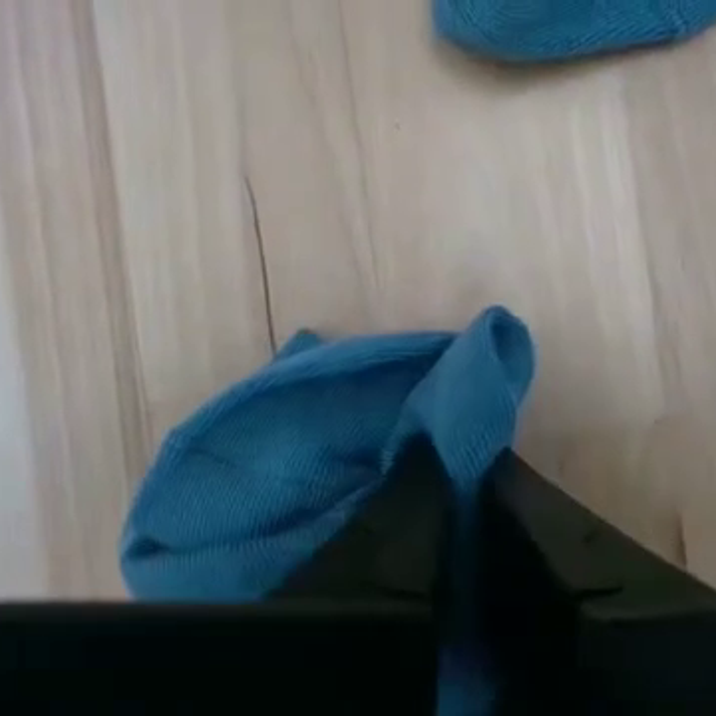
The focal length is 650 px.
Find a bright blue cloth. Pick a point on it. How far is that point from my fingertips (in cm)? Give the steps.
Where the fingertips would meet: at (465, 470), depth: about 10.9 cm
Bright blue cloth: at (522, 30), depth: about 11.1 cm
Ahead = object depth - fingertip depth = 11.1 - 10.9 = 0.2 cm
Right of the fingertips: about 1.0 cm
Down from the fingertips: about -7.6 cm
Distance = sqrt(ahead^2 + right^2 + down^2) = sqrt(0.2^2 + 1.0^2 + (-7.6)^2) = 7.7 cm
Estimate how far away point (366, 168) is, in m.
0.119
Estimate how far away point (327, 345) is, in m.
0.112
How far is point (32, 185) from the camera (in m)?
0.129
